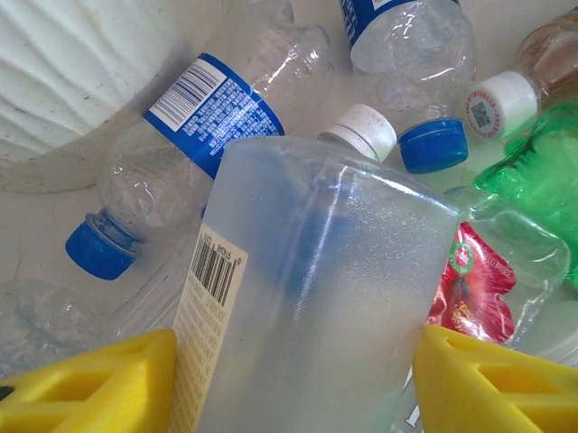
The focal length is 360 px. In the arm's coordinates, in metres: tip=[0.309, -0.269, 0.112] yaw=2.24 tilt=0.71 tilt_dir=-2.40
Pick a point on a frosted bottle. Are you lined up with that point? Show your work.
Frosted bottle: pixel (325, 271)
Where the gripper would land if lowered straight down: (295, 347)
Gap right in the image ~ 0.008 m
Gap up in the image ~ 0.017 m
Image right, in the arm's axes = (cos(yaw), sin(yaw)) = (cos(2.24), sin(2.24)) = (-0.620, 0.784)
Image up, in the arm's axes = (-sin(yaw), cos(yaw)) = (-0.784, -0.620)
Move = gap right * image right + gap up * image up = 0.008 * (-0.620, 0.784) + 0.017 * (-0.784, -0.620) = (-0.018, -0.004) m
Goal = tip + move = (0.309, -0.269) + (-0.018, -0.004) = (0.291, -0.273) m
Length of the move = sqrt((-0.018)**2 + (-0.004)**2) = 0.018 m
Lined up (within 0.02 m)? 0.018 < 0.02, so yes
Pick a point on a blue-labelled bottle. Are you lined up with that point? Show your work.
Blue-labelled bottle: pixel (212, 112)
Where the gripper would land if lowered straight down: (295, 347)
Gap right in the image ~ -0.036 m
Gap up in the image ~ 0.091 m
Image right, in the arm's axes = (cos(yaw), sin(yaw)) = (cos(2.24), sin(2.24)) = (-0.620, 0.784)
Image up, in the arm's axes = (-sin(yaw), cos(yaw)) = (-0.784, -0.620)
Move = gap right * image right + gap up * image up = -0.036 * (-0.620, 0.784) + 0.091 * (-0.784, -0.620) = (-0.049, -0.085) m
Goal = tip + move = (0.309, -0.269) + (-0.049, -0.085) = (0.260, -0.354) m
Length of the move = sqrt((-0.049)**2 + (-0.085)**2) = 0.098 m
Lined up (within 0.02 m)? 0.098 >= 0.02, so no
